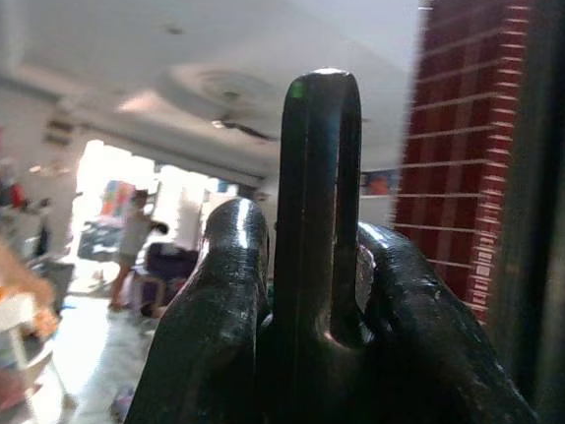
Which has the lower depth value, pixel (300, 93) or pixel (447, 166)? The nearer one is pixel (300, 93).
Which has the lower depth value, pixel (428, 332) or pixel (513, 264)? The nearer one is pixel (428, 332).
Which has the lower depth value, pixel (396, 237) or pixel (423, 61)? The nearer one is pixel (396, 237).
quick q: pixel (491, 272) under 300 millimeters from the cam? No
